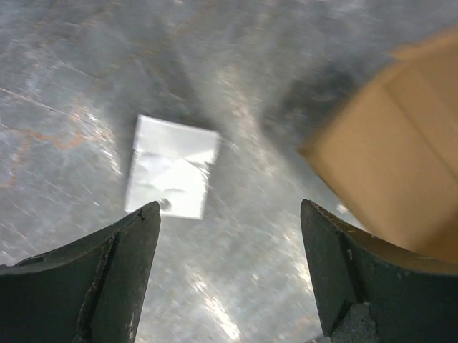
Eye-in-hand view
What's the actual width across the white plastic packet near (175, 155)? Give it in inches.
2.1in.
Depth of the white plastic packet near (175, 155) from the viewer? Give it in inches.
7.4in.
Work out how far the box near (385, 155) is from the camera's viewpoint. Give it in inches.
8.1in.
